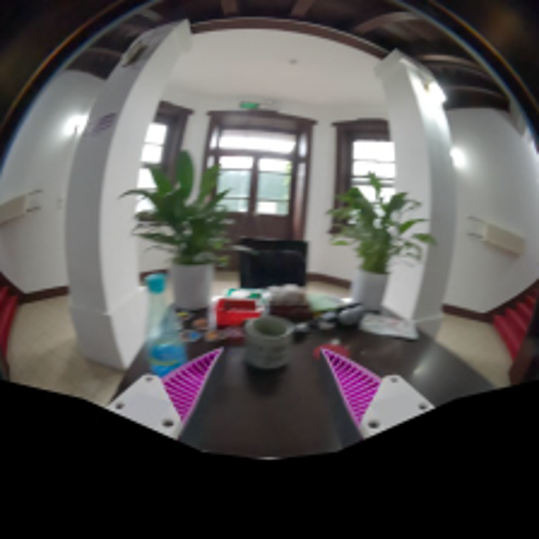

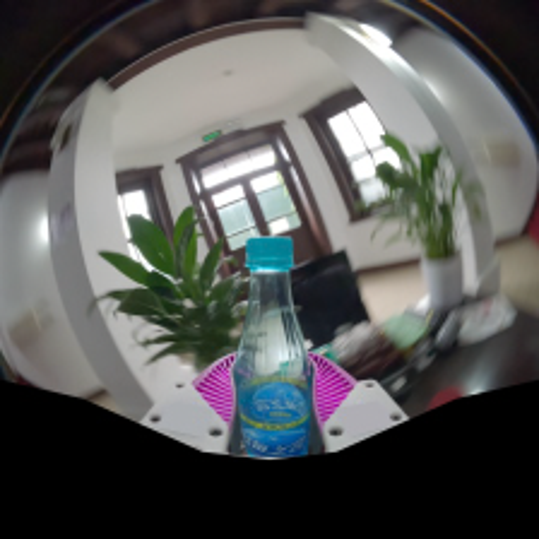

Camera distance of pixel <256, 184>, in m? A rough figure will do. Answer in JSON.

{"answer_m": 3.2}

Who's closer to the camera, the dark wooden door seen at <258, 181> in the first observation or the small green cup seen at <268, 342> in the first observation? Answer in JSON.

{"answer": "small green cup"}

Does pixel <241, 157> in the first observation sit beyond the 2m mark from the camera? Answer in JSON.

{"answer": true}

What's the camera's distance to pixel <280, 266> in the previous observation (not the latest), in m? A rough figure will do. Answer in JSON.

{"answer_m": 1.2}

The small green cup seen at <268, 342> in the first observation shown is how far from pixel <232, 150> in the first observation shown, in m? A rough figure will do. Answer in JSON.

{"answer_m": 3.6}

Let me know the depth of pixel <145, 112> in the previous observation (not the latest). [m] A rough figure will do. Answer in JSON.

{"answer_m": 0.9}

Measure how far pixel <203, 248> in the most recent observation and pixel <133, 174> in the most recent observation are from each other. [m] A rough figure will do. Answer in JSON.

{"answer_m": 1.8}

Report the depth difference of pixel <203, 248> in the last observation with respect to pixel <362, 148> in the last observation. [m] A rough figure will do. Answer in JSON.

{"answer_m": 0.9}

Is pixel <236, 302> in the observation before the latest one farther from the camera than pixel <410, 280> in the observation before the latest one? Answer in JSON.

{"answer": false}

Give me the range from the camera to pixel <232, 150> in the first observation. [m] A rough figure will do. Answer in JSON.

{"answer_m": 3.2}

